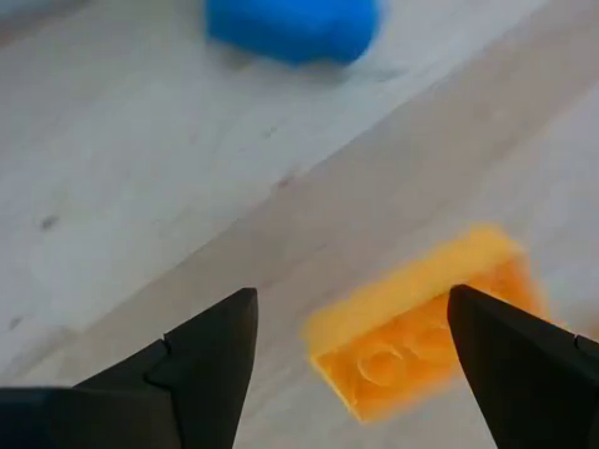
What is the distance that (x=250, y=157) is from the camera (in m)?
0.158

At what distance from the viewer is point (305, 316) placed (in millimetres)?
163

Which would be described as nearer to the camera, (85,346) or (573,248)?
(85,346)

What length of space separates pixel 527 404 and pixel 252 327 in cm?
6.0

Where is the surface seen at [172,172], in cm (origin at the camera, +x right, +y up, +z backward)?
(-4.7, 1.9, -15.2)

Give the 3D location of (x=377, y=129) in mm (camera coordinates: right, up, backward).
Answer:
(33, 40, -169)

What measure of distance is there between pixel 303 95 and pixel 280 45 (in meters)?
0.024

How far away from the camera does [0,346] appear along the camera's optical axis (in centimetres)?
14.0

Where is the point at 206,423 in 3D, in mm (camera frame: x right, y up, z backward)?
(-16, -35, -71)

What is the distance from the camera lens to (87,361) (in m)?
0.146

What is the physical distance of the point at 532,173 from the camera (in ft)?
0.611

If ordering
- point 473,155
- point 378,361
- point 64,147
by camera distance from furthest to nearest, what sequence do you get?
1. point 473,155
2. point 64,147
3. point 378,361

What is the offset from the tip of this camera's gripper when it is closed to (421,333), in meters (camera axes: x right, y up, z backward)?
(0.020, -0.010, -0.001)

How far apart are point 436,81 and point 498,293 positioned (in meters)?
0.105

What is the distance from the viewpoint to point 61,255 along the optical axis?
144 mm

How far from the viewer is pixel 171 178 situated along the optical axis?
0.152 m

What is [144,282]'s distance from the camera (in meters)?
0.150

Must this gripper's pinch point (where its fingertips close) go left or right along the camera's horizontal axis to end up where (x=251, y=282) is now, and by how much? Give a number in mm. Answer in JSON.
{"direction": "left", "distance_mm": 33}

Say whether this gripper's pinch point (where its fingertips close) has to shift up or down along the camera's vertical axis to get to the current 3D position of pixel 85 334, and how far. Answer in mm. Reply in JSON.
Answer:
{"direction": "down", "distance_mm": 19}

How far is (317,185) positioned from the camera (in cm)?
16.4

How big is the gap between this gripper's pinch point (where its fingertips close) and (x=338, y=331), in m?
0.012

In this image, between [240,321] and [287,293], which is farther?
[287,293]

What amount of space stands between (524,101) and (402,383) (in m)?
0.147

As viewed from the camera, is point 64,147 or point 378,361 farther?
point 64,147

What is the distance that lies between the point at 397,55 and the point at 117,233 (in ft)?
0.437

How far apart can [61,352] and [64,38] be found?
0.110 m

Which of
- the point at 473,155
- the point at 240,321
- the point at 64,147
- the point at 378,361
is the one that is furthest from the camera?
the point at 473,155
